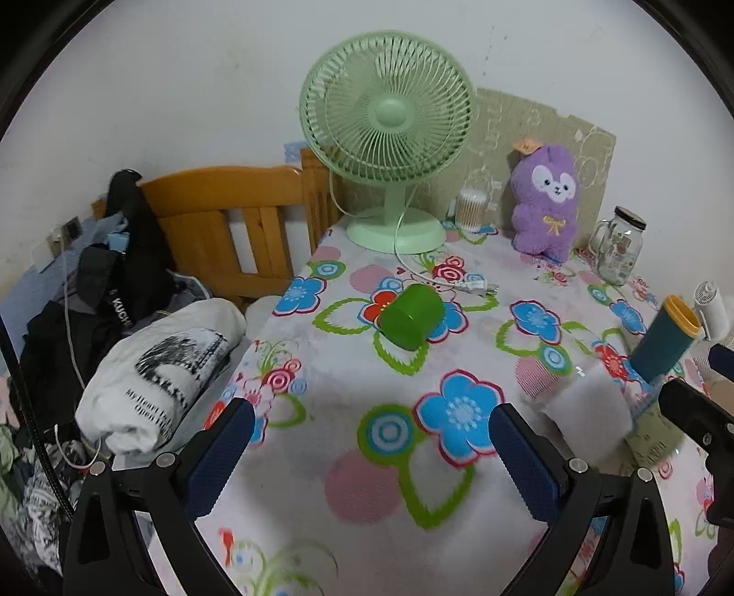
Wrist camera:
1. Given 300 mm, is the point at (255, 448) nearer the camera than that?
Yep
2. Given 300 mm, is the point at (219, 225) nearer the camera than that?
Nope
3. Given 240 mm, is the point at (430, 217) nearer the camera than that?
Nope
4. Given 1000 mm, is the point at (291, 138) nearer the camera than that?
Yep
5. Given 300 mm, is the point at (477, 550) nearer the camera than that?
Yep
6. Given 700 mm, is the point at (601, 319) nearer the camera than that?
Yep
